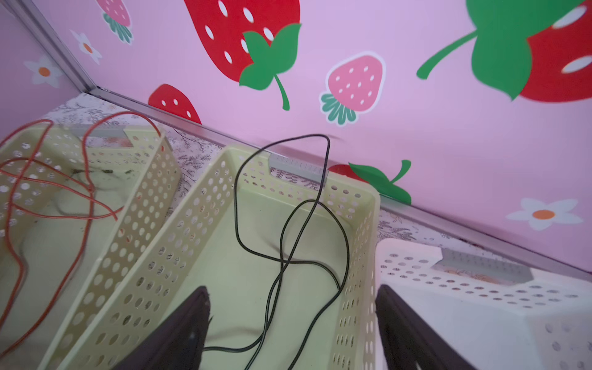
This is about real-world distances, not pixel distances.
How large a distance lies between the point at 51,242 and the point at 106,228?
67 mm

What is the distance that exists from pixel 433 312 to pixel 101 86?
79.9cm

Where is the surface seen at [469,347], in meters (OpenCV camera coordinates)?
(0.193, 0.172, 0.226)

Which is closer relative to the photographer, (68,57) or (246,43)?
(246,43)

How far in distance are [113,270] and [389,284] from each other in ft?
1.02

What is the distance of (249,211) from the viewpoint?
0.32 metres

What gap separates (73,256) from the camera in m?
0.28

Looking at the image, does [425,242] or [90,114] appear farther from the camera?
[90,114]

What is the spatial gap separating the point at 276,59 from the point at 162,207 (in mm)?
250

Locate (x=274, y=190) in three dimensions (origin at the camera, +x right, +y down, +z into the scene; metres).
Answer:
(-0.027, 0.015, 0.313)

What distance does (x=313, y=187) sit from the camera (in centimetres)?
28.9

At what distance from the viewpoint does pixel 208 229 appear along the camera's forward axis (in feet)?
0.93

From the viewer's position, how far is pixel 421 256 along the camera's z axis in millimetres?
207

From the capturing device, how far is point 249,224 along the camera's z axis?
304 millimetres

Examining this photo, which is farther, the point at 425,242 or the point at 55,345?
the point at 425,242

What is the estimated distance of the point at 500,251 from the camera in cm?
30.1

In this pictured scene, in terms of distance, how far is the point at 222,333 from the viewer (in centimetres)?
23.1

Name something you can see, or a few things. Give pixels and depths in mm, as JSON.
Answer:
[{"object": "green basket", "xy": [192, 217], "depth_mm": 247}]
